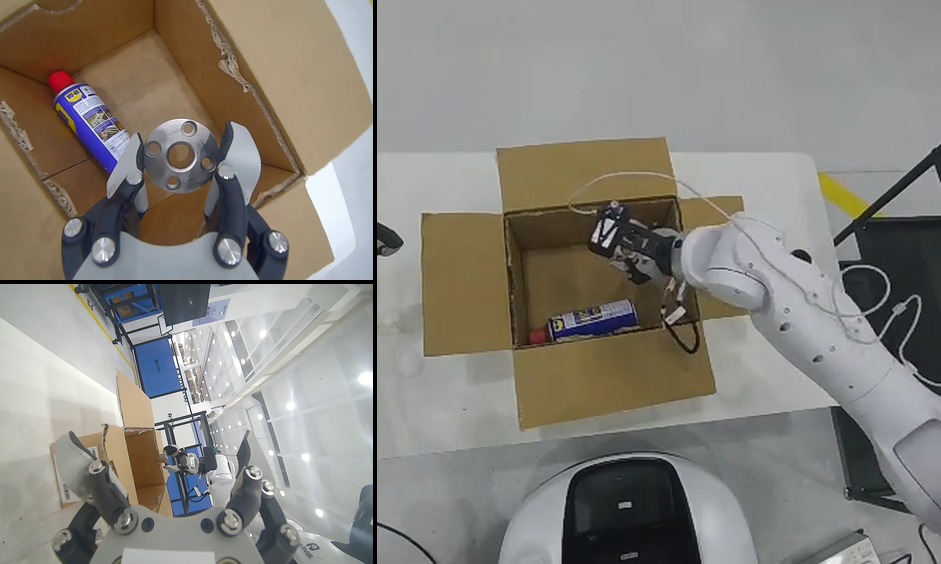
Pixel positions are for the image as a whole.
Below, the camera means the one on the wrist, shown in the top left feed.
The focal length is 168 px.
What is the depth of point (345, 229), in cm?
37.8
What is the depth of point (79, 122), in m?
0.240
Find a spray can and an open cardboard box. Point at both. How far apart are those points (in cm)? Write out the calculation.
Spray can: pixel (89, 121), depth ≈ 24.1 cm
Open cardboard box: pixel (201, 27), depth ≈ 18.1 cm
Difference across the image ≈ 18.2 cm
Depth difference = 24.1 − 18.1 = 6.0 cm
Total distance = √(difference across the image² + depth difference²) = √(18.2² + 6.0²) = 19.2 cm
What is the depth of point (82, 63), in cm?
28.0
